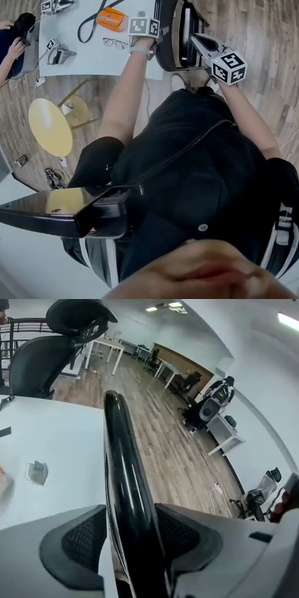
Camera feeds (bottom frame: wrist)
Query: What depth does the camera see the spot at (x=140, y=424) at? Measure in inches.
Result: 71.5 in
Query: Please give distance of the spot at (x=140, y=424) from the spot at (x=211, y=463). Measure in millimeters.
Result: 1738 mm
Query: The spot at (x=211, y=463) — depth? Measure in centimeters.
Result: 236.8 cm
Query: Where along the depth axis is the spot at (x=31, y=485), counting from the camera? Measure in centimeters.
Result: 13.6 cm
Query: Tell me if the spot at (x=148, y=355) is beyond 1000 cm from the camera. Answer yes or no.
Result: No
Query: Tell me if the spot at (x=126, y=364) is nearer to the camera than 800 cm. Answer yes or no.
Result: Yes
